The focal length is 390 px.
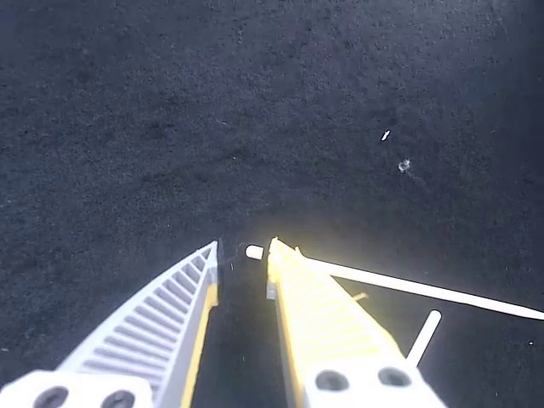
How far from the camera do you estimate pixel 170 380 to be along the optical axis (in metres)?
0.080

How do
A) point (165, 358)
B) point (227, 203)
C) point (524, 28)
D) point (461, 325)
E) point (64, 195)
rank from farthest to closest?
1. point (524, 28)
2. point (461, 325)
3. point (227, 203)
4. point (64, 195)
5. point (165, 358)

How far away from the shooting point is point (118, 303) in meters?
0.161

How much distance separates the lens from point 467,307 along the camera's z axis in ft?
0.701

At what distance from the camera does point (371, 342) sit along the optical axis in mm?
87

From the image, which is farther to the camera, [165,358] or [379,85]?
[379,85]

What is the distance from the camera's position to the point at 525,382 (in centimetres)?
21.4

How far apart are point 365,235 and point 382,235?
11 millimetres

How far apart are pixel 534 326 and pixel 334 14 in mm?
218

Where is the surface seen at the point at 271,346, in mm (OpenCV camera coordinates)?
(4, 67, 176)

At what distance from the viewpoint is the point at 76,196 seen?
0.548ft

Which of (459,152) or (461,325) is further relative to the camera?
(459,152)

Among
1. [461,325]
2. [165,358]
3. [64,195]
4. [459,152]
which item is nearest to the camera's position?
[165,358]

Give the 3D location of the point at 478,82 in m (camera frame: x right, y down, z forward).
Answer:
(0.145, -0.078, 0.259)

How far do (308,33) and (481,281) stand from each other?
173 mm

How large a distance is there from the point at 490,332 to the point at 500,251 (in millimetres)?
48

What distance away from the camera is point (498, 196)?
240 millimetres

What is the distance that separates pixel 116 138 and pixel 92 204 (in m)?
0.032

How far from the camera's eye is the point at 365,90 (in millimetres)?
227

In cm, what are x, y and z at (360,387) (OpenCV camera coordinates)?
(1.8, 3.5, 7.2)

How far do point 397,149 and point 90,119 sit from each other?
164 millimetres

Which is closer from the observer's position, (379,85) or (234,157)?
(234,157)

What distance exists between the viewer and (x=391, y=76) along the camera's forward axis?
0.235m
